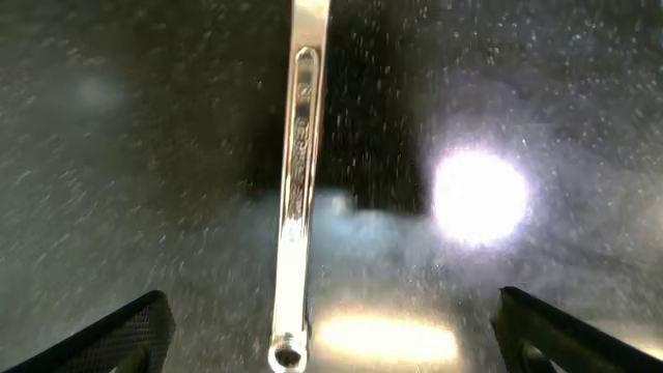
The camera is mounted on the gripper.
**Is the silver wrench left or right of the robot hand? Format: JSON**
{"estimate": "left"}

**What's the camera depth reading for the silver wrench in cm? Format: JSON**
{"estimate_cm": 14.3}

